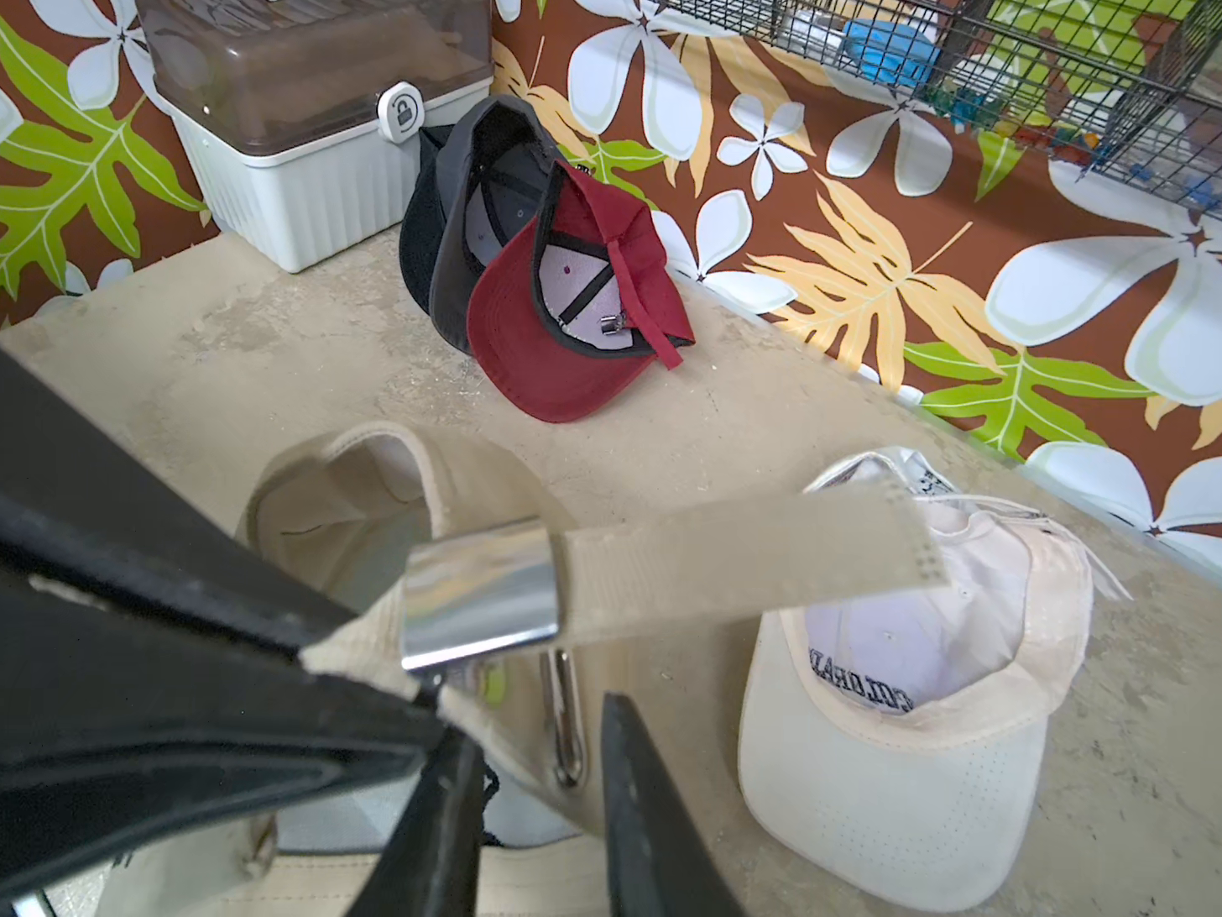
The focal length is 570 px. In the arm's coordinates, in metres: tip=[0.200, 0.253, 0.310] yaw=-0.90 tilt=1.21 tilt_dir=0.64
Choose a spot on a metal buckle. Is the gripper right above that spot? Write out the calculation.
Metal buckle: pixel (482, 602)
Where the gripper would land: (541, 734)
Offset right in the picture: about -0.011 m
Offset up in the picture: about 0.005 m
Picture right, in the arm's axes = (cos(yaw), sin(yaw)) = (cos(-0.90), sin(-0.90)) = (0.622, -0.783)
Picture up, in the arm's axes = (-sin(yaw), cos(yaw)) = (0.783, 0.622)
Move = offset right * picture right + offset up * picture up = -0.011 * (0.622, -0.783) + 0.005 * (0.783, 0.622) = (-0.003, 0.012) m
New position = tip + move = (0.200, 0.253) + (-0.003, 0.012) = (0.197, 0.265) m
Distance to move = sqrt((-0.003)^2 + 0.012^2) = 0.012 m
Lined up (within 0.02 m)? 0.012 < 0.02, so yes
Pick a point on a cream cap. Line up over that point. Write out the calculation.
Cream cap: pixel (903, 746)
Where the gripper would land: (541, 734)
Offset right in the picture: about 0.253 m
Offset up in the picture: about 0.073 m (measured in the arm's xy plane; from this camera angle, the point appears below the landing spot)
Picture right, in the arm's axes = (cos(yaw), sin(yaw)) = (cos(-0.90), sin(-0.90)) = (0.622, -0.783)
Picture up, in the arm's axes = (-sin(yaw), cos(yaw)) = (0.783, 0.622)
Move = offset right * picture right + offset up * picture up = 0.253 * (0.622, -0.783) + 0.073 * (0.783, 0.622) = (0.215, -0.153) m
New position = tip + move = (0.200, 0.253) + (0.215, -0.153) = (0.415, 0.100) m
Distance to move = sqrt(0.215^2 + (-0.153)^2) = 0.264 m
Lined up before moving (within 0.02 m)? 0.264 >= 0.02, so no
